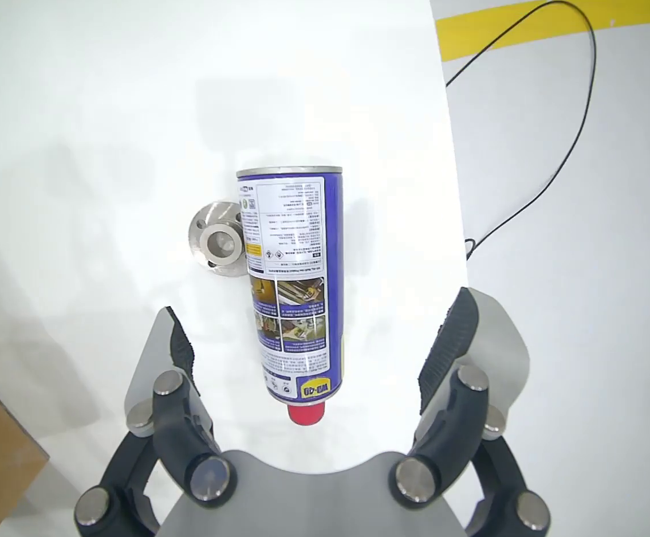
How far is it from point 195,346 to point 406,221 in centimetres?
21.0

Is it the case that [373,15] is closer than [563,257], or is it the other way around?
[373,15]

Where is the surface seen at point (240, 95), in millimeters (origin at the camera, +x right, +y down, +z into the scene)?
(-57, -113, 183)

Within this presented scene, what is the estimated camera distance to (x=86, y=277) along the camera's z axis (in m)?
0.21

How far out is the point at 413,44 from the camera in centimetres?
18.1

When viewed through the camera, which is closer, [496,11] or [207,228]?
[207,228]

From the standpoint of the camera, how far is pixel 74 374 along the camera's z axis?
24.0 cm

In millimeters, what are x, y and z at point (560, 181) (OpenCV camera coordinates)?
(752, -275, 850)

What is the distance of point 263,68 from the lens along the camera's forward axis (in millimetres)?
179

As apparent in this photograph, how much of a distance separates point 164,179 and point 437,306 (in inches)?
9.60

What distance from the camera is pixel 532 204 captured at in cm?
86.5

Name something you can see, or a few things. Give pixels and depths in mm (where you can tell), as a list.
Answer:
- round metal flange (219, 243): 201 mm
- thin black cable (593, 71)
- blue spray can (295, 285): 162 mm

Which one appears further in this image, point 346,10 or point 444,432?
point 346,10

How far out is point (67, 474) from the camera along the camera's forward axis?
0.28 meters

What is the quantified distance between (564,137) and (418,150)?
37.82 inches

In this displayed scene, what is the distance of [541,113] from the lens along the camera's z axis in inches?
31.10

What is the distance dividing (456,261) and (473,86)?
31.71 inches

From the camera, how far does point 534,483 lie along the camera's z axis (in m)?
1.28
